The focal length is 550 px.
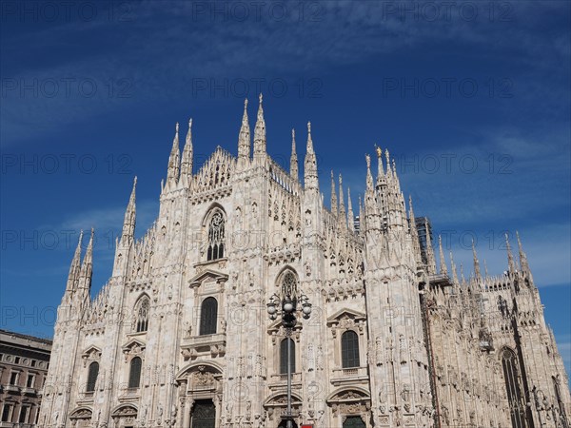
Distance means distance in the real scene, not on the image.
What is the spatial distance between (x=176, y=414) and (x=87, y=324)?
12286mm

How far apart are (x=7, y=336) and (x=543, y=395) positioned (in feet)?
174

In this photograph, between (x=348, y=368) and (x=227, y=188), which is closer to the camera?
(x=348, y=368)

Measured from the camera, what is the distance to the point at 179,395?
127 ft

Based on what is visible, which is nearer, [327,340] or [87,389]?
[327,340]

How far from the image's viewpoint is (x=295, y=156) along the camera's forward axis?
51.2 metres

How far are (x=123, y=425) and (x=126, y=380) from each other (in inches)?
125

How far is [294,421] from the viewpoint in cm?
3441

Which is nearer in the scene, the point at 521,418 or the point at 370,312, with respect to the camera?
the point at 370,312

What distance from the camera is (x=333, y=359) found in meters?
34.3

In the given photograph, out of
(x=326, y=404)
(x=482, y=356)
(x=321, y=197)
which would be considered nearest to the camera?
(x=326, y=404)

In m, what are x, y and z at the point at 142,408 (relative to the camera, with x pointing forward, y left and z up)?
(38.53, 10.01, -13.60)

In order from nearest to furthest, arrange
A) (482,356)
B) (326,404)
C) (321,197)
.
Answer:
(326,404) → (321,197) → (482,356)

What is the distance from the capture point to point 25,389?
53.0m

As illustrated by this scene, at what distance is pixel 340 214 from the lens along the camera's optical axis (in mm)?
53500

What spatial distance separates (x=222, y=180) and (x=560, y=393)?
134ft

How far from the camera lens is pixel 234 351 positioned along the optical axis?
120ft

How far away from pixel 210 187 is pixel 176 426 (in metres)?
18.2

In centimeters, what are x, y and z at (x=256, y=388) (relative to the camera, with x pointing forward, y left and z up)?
(3488, 184, -1105)

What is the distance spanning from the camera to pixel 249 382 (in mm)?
35281

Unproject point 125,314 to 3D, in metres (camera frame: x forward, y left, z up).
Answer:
(43.62, 12.69, -7.95)

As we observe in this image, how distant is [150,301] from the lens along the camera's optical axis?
42.6 meters

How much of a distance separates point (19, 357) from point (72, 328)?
12.8 metres
